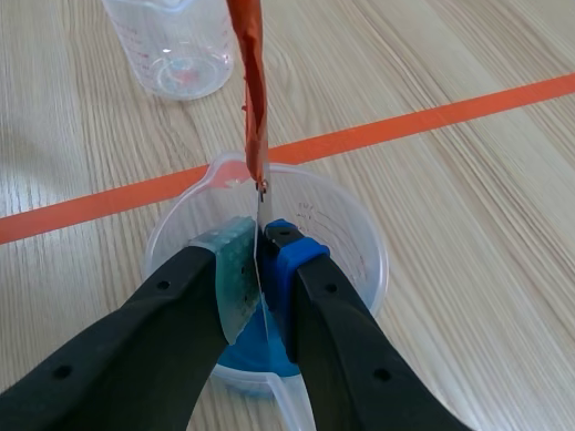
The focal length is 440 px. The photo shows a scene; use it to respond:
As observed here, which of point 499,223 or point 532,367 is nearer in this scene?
point 532,367

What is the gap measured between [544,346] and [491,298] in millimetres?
37

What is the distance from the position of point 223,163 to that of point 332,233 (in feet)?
0.44

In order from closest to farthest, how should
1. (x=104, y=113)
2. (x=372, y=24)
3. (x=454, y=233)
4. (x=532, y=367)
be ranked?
(x=532, y=367), (x=454, y=233), (x=104, y=113), (x=372, y=24)

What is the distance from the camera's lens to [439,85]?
34.6cm

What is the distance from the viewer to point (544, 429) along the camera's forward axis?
21.2 centimetres

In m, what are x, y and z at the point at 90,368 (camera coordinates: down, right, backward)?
(0.024, -0.030, -0.067)

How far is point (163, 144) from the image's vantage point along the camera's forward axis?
31.2cm

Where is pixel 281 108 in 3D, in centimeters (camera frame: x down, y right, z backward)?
(-8.1, -0.4, -33.1)

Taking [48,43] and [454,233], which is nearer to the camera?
[454,233]

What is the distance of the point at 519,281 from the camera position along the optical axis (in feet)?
0.84

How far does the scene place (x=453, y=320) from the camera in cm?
24.3

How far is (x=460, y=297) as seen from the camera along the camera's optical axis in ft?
0.82

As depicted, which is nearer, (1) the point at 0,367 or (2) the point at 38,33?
(1) the point at 0,367

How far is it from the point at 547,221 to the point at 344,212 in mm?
176

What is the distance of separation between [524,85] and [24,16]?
43.3 centimetres

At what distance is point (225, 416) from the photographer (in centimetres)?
21.6

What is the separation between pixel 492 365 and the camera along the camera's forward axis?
0.753 ft

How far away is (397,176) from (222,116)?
0.14 m

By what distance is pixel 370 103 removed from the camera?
1.098 feet

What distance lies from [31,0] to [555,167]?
465 millimetres

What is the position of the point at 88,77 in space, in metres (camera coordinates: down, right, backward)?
(-0.109, -0.157, -0.348)

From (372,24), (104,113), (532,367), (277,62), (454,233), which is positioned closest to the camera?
(532,367)
